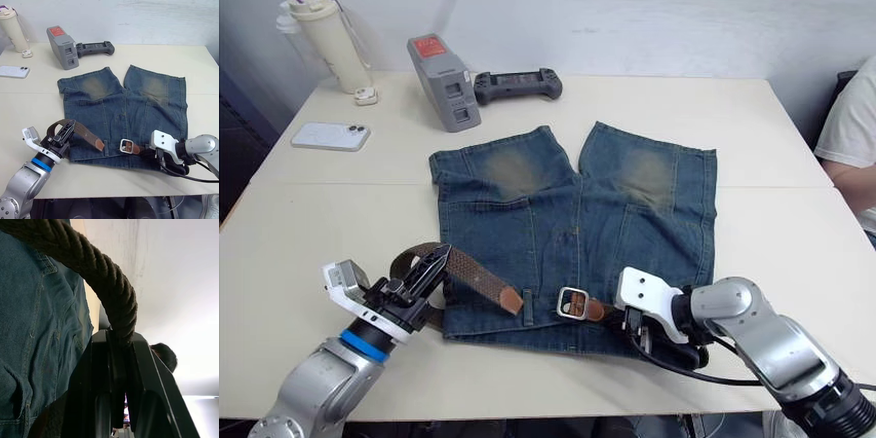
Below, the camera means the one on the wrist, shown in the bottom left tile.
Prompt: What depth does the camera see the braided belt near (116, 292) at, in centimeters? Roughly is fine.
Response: 7 centimeters

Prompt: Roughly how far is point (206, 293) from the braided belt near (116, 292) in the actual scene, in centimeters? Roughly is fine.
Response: 97 centimeters

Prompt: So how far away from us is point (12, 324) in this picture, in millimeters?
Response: 184 millimeters

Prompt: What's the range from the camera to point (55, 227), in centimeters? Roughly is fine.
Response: 6 centimeters

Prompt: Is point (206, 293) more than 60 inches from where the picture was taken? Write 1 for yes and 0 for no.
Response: 0

